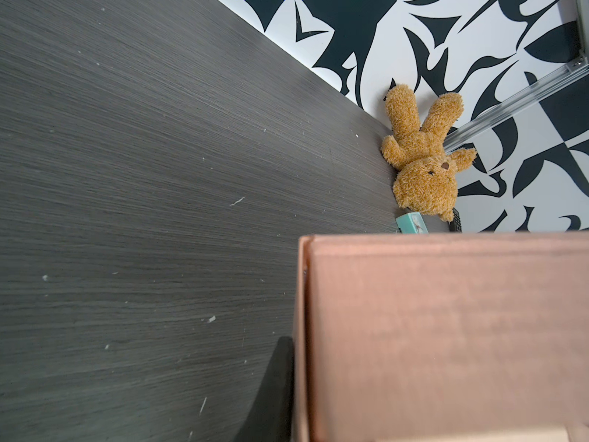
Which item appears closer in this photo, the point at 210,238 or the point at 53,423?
the point at 53,423

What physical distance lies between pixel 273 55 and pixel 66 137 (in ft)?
1.159

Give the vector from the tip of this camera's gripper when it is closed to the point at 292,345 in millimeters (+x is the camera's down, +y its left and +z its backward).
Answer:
(-8, 2, 10)

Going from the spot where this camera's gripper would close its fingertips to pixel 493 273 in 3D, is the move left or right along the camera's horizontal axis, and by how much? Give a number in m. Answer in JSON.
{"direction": "right", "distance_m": 0.047}

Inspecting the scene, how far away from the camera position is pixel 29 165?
0.180 m

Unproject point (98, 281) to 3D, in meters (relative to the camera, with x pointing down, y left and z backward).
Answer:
(0.040, 0.140, -0.183)

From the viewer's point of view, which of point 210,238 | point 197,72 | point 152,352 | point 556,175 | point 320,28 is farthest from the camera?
point 556,175

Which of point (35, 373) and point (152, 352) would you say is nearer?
point (35, 373)

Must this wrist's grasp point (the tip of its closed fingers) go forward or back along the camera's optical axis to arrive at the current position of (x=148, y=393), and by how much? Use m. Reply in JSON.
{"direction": "forward", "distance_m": 0.084}

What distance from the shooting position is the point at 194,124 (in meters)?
0.280

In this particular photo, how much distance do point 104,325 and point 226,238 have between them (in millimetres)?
113

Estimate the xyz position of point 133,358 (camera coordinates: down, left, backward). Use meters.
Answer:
(0.091, 0.113, -0.181)

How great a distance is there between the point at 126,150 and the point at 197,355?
0.179 meters

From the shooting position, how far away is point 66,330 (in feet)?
0.543

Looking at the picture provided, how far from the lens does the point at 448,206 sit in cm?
52.2

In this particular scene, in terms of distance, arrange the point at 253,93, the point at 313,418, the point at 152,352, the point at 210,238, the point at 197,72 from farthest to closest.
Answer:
the point at 253,93
the point at 197,72
the point at 210,238
the point at 152,352
the point at 313,418

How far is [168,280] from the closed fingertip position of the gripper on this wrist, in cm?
15.7

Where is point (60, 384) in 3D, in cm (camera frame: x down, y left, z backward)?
(9.1, 14.1, -15.7)

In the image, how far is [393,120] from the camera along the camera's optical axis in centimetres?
61.6

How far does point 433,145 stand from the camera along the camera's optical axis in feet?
1.883

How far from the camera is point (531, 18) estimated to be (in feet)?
1.618

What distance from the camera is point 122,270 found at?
0.194 metres

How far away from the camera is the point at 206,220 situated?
9.82 inches

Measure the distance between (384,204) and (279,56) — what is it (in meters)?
0.335

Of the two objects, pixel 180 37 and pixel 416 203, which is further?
pixel 416 203

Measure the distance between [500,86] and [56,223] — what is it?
92.8 centimetres

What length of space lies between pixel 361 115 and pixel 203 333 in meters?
0.557
